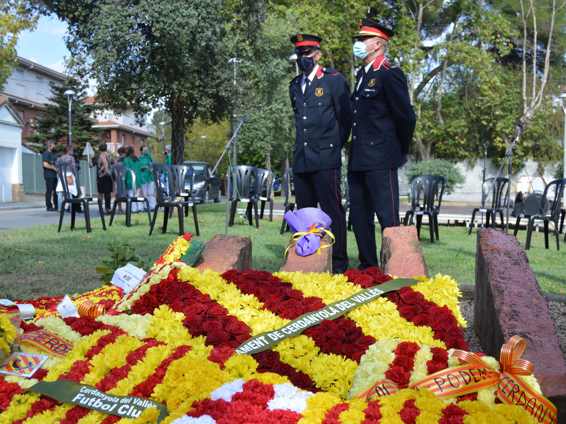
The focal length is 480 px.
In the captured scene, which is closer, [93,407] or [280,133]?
[93,407]

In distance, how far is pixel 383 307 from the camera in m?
2.10

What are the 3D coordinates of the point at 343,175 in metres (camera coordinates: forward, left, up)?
(25.74, -3.19, 1.93)

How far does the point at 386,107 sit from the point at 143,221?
7034 mm

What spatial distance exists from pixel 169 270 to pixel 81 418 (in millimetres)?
1085

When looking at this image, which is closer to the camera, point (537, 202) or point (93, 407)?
point (93, 407)

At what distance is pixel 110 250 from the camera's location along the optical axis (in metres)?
3.29

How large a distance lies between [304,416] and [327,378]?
0.32 metres

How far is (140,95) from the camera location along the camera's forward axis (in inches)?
506

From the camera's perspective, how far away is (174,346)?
1.74 metres

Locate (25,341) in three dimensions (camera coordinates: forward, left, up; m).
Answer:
(1.80, 0.96, -0.48)

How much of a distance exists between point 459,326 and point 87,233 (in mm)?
6798

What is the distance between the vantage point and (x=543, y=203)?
7.86 m

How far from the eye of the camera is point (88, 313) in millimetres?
2380

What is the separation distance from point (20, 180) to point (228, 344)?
25.0m

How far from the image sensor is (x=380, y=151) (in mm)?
3944

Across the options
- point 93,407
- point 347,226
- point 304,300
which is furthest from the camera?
point 347,226

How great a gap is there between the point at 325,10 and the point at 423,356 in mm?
23555

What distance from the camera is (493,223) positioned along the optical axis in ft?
29.7

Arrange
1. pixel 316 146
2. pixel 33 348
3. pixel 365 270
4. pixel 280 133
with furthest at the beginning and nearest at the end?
pixel 280 133, pixel 316 146, pixel 365 270, pixel 33 348

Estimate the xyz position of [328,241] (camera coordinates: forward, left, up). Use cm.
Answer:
(330, -31, -20)

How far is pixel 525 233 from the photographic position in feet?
34.7

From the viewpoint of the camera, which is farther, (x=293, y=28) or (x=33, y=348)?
(x=293, y=28)
